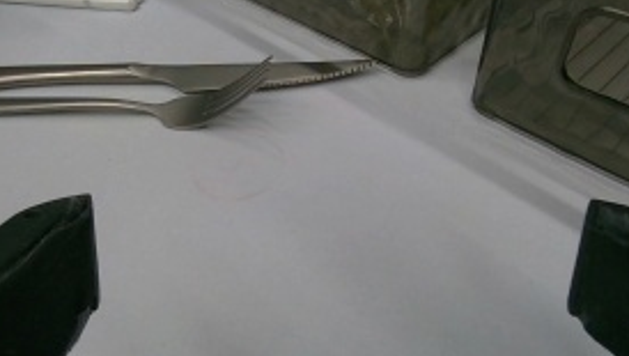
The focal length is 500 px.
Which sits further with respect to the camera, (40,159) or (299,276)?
(40,159)

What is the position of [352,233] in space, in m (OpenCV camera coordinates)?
(0.014, 0.020, 0.185)

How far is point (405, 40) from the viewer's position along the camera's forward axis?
23.4cm

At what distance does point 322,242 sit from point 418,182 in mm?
47

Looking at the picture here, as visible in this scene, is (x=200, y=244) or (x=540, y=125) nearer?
(x=200, y=244)

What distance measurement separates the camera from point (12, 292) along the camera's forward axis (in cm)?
5.9

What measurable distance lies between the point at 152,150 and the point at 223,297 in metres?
0.085

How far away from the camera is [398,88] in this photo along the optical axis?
0.239m

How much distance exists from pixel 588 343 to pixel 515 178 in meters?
0.066

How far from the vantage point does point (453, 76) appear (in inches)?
9.51

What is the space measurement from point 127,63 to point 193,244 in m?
0.125

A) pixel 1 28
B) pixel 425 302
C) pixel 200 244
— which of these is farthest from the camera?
pixel 1 28

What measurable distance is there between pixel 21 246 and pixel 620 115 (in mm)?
190

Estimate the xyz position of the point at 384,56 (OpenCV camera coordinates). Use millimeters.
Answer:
(34, -60, 247)

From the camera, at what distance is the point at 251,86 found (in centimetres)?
23.5

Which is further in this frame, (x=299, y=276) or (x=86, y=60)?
(x=86, y=60)

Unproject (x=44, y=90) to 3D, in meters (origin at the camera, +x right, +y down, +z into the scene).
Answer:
(-0.144, -0.046, 0.256)

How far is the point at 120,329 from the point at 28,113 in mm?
142

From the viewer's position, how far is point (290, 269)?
176 mm

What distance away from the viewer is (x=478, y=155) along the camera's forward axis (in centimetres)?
20.7

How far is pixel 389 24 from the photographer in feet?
0.765

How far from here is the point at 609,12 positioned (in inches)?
6.48

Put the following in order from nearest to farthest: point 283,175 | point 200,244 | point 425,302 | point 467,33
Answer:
point 425,302, point 200,244, point 283,175, point 467,33
